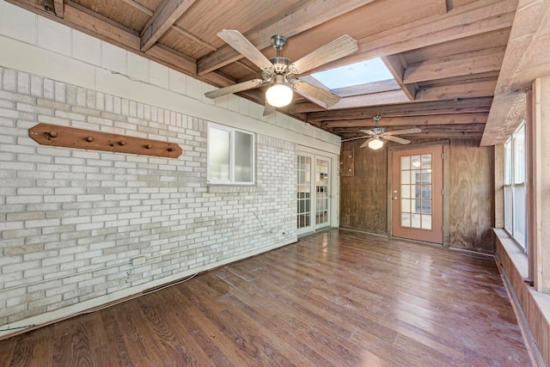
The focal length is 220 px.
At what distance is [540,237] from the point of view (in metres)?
1.83

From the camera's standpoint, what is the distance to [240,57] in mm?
2572

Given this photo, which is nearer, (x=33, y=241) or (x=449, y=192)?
(x=33, y=241)

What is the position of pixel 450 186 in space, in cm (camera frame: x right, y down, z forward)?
(384, 8, 483)

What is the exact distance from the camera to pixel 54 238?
2.12 metres

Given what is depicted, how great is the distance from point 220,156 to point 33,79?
2.14 metres

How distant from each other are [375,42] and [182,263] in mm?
3500

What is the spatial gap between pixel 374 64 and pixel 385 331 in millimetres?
3037

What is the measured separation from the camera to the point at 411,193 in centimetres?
534

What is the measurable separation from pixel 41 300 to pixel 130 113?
6.70ft

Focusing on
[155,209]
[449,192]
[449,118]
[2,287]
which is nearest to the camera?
[2,287]

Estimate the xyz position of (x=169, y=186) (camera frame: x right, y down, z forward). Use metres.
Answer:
(-1.39, 0.05, 2.93)

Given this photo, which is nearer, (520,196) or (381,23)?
(381,23)

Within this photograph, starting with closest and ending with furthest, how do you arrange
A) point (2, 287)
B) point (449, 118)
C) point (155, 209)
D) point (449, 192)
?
point (2, 287) → point (155, 209) → point (449, 118) → point (449, 192)

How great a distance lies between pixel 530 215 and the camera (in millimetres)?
1986

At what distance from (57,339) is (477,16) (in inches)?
171

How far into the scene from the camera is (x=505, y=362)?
1679 millimetres

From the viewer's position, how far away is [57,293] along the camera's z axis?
2.14 meters

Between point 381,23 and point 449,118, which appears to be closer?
point 381,23

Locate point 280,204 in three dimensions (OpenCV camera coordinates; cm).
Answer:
(12, 45, 464)

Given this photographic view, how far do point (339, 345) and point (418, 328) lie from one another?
0.82 metres

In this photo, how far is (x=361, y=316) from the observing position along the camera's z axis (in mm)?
2229

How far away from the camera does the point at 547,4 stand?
1.08 meters
